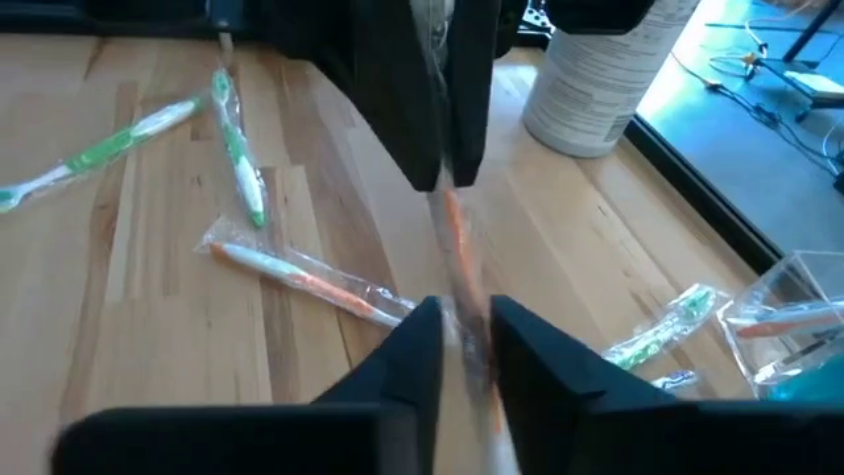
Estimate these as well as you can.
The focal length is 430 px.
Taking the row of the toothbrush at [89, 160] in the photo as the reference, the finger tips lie below it.
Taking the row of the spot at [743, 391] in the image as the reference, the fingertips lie above it.
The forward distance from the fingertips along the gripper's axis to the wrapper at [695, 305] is 19 cm.
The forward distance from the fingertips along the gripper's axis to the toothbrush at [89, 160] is 22 cm.
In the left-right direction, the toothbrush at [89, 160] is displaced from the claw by 27 cm left.
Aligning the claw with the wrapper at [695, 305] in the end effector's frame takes 19 cm right and 11 cm down.
